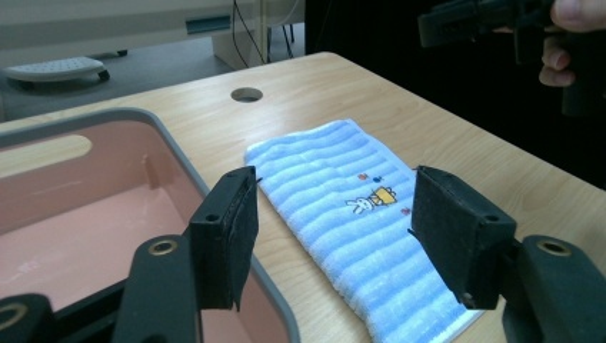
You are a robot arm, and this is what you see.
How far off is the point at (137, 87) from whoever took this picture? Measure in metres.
1.595 metres
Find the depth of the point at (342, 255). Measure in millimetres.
256 millimetres
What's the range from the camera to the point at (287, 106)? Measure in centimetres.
46.7 centimetres
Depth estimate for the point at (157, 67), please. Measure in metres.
1.788 metres
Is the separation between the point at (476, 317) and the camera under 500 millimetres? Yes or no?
yes
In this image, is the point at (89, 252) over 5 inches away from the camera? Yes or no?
yes
